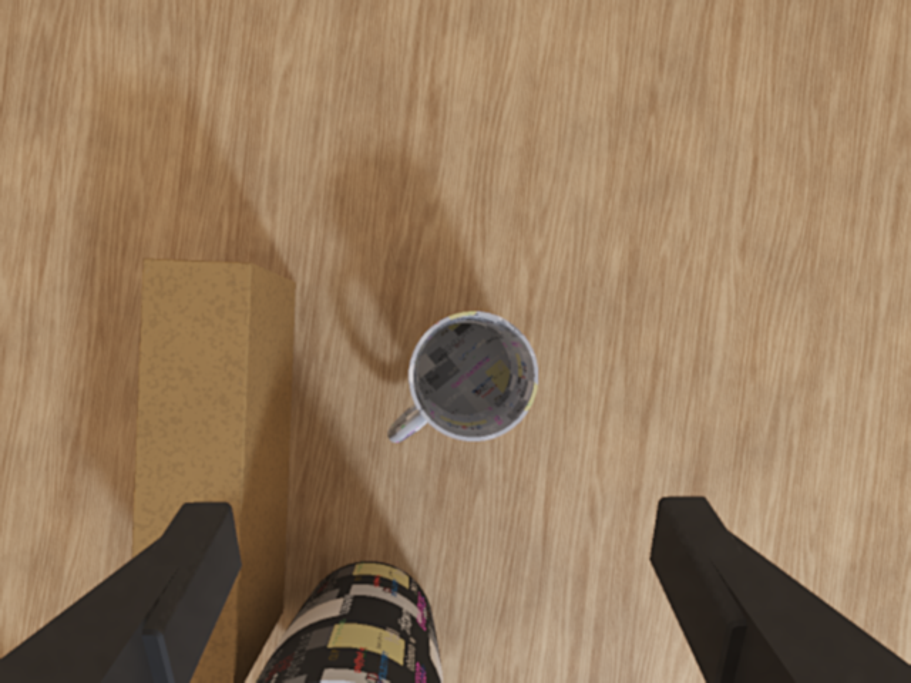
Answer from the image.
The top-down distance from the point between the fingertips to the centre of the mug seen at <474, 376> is 26 mm.
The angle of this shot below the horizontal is 88 deg.
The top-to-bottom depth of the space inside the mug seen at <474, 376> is 91 mm.
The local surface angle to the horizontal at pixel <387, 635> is 88 deg.
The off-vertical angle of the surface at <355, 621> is 2 deg.
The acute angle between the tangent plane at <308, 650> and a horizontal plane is 89 deg.
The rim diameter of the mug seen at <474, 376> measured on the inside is 68 mm.
